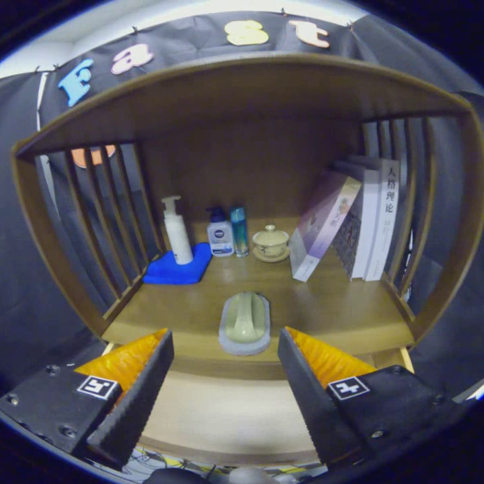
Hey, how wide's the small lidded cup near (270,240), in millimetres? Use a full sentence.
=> To grasp the small lidded cup near (270,240), the gripper must open about 76 mm.
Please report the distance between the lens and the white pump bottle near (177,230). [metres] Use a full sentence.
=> Looking through the camera, the white pump bottle near (177,230) is about 0.49 m away.
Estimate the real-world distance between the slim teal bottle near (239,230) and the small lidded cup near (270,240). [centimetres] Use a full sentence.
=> The distance from the slim teal bottle near (239,230) to the small lidded cup near (270,240) is 8 cm.
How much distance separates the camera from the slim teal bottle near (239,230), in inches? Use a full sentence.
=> The distance between the lens and the slim teal bottle near (239,230) is 20 in.
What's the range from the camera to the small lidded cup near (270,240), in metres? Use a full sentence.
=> From the lens, the small lidded cup near (270,240) is about 0.47 m away.
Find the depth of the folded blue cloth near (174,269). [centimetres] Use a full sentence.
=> In camera coordinates, the folded blue cloth near (174,269) has a depth of 48 cm.
